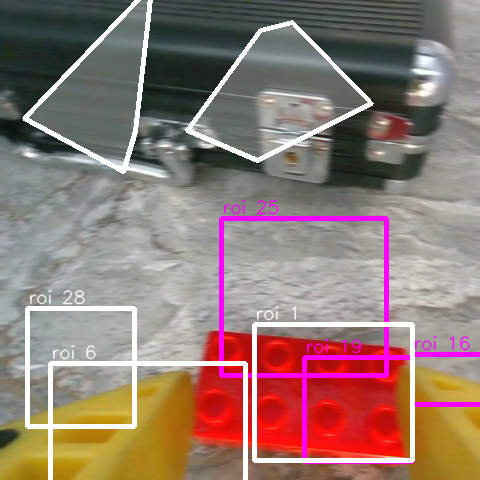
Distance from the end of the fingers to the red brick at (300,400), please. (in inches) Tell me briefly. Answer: Approximately 0.8 inches.
